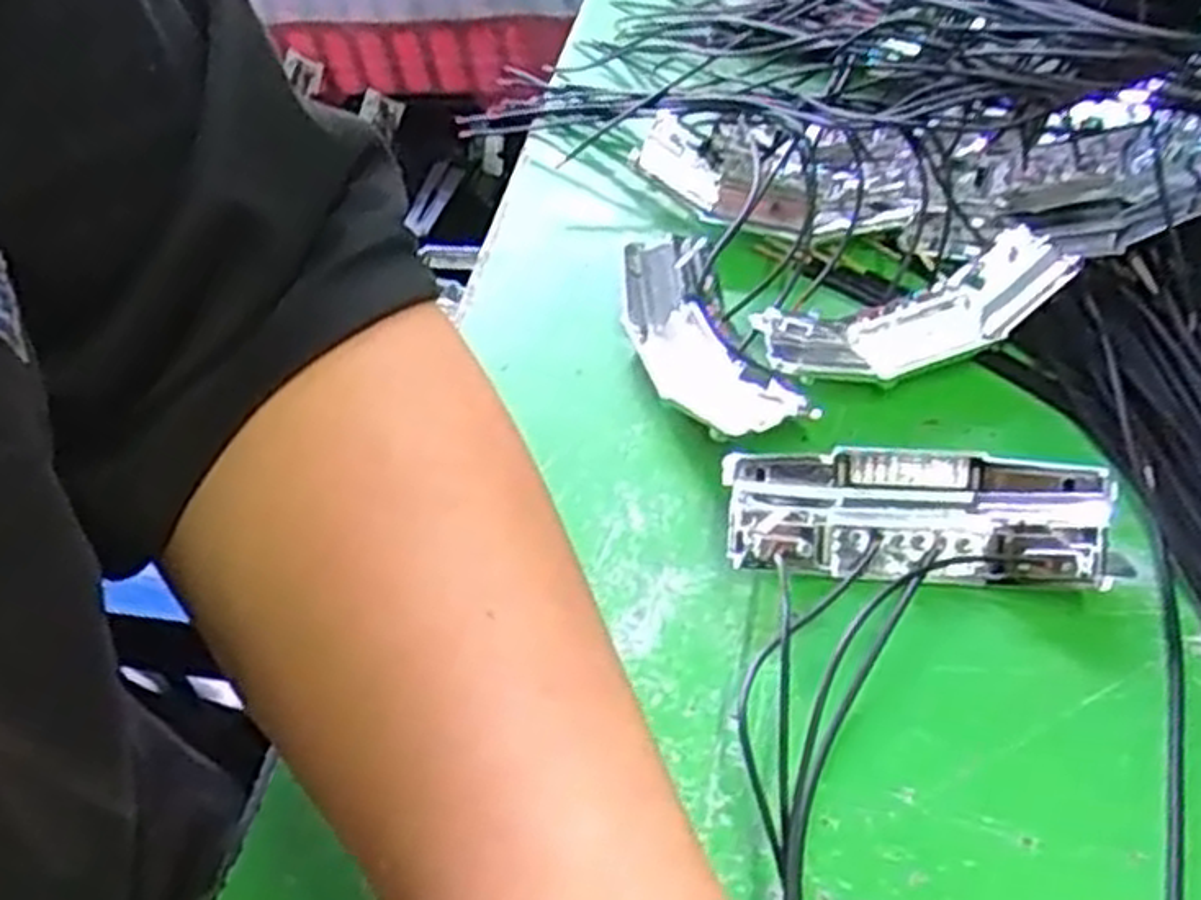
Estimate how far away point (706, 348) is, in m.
0.356
